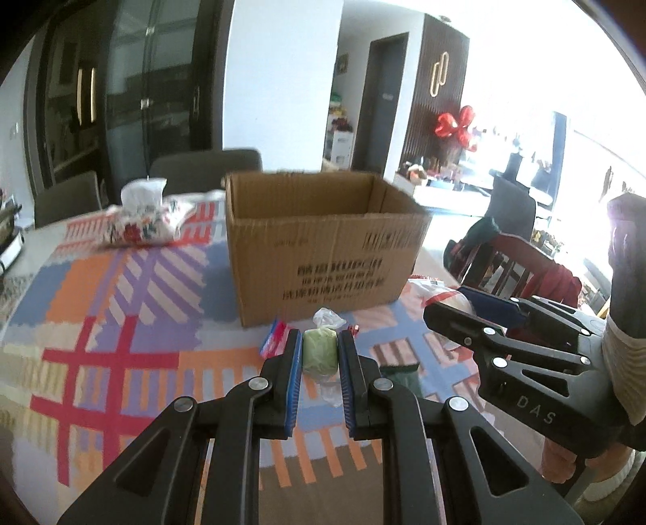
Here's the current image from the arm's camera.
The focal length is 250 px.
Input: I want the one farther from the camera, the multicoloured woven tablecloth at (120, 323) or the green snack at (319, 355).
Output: the multicoloured woven tablecloth
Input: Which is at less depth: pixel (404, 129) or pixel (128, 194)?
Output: pixel (128, 194)
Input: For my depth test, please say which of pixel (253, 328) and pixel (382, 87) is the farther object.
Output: pixel (382, 87)
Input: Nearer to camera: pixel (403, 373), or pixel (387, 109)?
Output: pixel (403, 373)
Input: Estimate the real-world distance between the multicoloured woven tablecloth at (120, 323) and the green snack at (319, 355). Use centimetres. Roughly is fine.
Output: 32 centimetres
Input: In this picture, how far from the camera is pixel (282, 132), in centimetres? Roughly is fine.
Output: 123 centimetres
